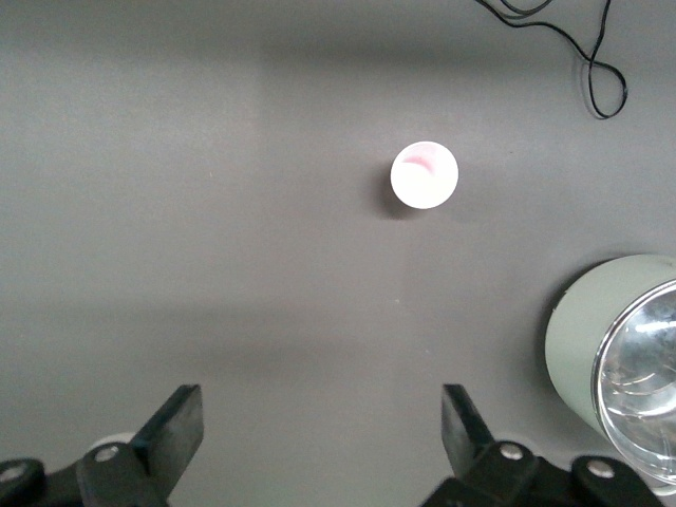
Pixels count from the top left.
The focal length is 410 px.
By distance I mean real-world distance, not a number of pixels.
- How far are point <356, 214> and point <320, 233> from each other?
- 5.5 centimeters
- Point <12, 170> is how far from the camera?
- 55.5 centimeters
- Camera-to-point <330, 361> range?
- 58.9 centimeters
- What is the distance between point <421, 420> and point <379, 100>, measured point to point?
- 45.7 centimeters
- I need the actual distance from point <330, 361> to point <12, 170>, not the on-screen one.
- 51.3 centimeters
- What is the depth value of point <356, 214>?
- 55.6 centimeters
